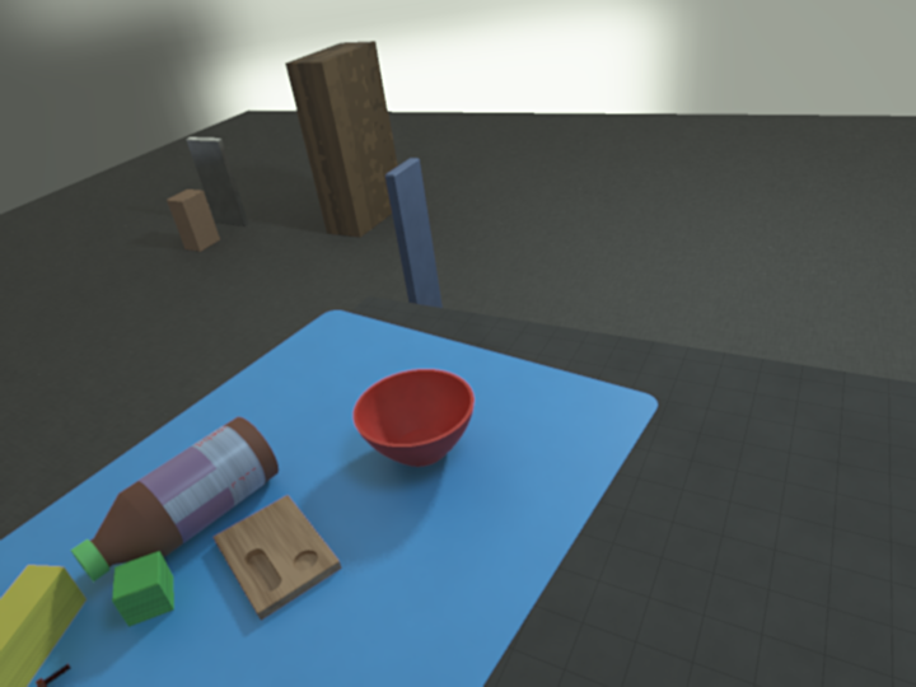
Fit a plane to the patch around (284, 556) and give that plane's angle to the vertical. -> 90°
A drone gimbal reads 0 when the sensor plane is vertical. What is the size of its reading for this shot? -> 33°
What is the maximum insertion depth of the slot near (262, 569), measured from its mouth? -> 0.7 cm
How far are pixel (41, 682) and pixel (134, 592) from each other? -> 7.8 cm
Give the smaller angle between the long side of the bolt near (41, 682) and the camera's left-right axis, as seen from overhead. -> 43°
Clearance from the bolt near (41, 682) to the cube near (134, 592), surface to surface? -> 4.1 cm
